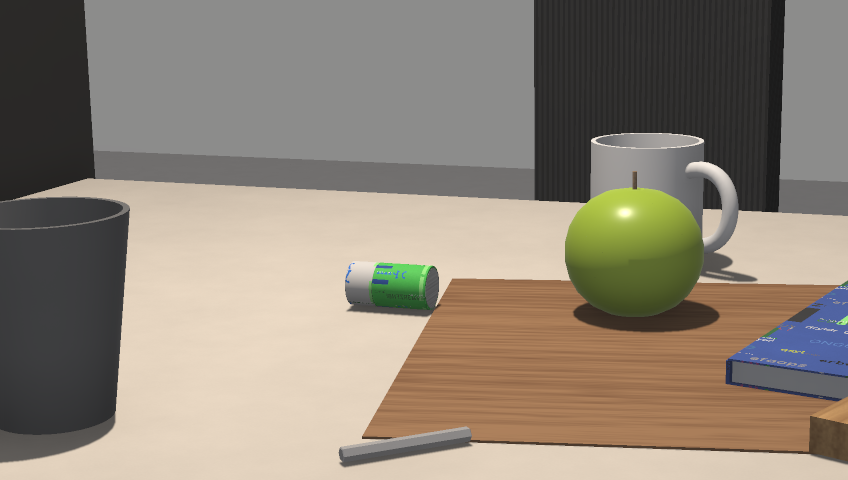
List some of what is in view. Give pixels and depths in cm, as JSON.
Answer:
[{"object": "battery", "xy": [392, 285], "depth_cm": 86.5}, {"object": "cup", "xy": [60, 312], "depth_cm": 65.5}]

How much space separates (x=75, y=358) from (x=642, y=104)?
1.701 metres

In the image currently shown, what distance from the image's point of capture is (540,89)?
7.631ft

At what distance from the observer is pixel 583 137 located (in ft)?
7.601

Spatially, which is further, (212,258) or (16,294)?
(212,258)

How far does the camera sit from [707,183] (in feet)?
7.421

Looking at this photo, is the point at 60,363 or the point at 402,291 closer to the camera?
the point at 60,363

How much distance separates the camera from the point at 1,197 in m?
1.252

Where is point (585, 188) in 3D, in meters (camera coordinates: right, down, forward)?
(0.252, -0.080, 2.332)

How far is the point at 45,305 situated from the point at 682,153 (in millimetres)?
442

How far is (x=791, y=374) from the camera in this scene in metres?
0.705

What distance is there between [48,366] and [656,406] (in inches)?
10.86

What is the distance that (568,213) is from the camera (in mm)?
1164

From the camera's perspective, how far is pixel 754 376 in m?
0.716

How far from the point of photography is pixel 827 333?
760 mm

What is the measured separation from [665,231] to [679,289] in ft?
0.114

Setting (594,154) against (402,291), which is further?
(594,154)

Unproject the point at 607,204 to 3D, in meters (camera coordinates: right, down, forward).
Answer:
(0.102, -0.020, 0.828)
